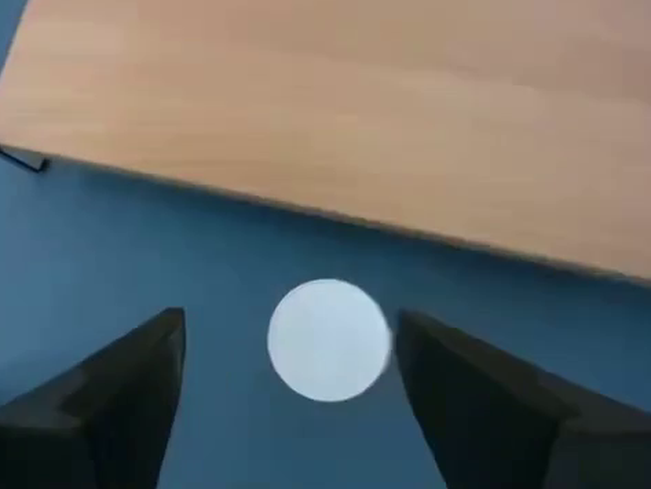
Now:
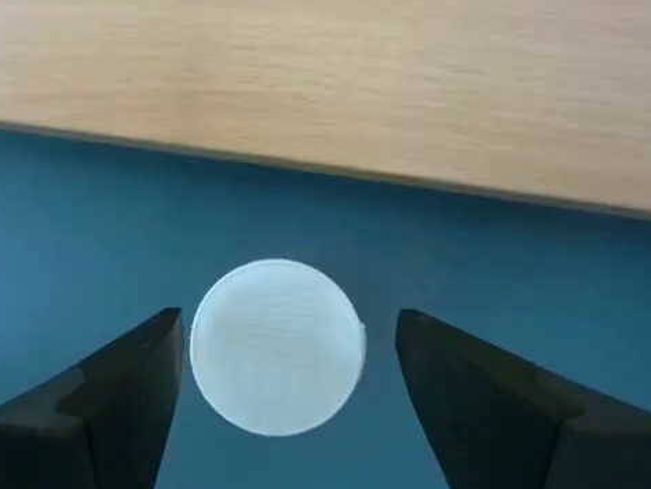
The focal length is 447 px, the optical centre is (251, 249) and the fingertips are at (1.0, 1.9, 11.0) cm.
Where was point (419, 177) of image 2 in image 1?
[438, 231]
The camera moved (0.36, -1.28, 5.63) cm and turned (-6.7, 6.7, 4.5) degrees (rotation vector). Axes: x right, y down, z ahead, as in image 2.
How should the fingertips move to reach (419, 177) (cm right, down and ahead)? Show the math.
In image 1: (438, 231)
Lens distortion: small
Without the rotation = (438, 231) rotated by (6.7, -6.7, -4.5) degrees = (377, 168)
Shift in x = 377 - 419 = -42 px
Pixels from centre = 377 - 251 = 126 px
Depth = (focal length * move right - pixels from centre * move ahead) / shift = (447 * 0.36 - 126 * 5.63) / (-42) = (160.92 - 709.38) / (-42) = -548.46 / (-42) = 13.1 cm
Right of the camera = (x - centre x) * depth / focal length = (419 - 251) * 13.1 / 447 = 4.9 cm
Down from the camera = (y - centre y) * depth / focal length = (177 - 249) * 13.1 / 447 = -2.1 cm
From the fingertips = (right, down, depth) - fingertips = (4.9, -2.1, 13.1) - (1.0, 1.9, 11.0) = (3.9, -4.0, 2.1) cm
If I closed now, would that point be between the fingertips? no
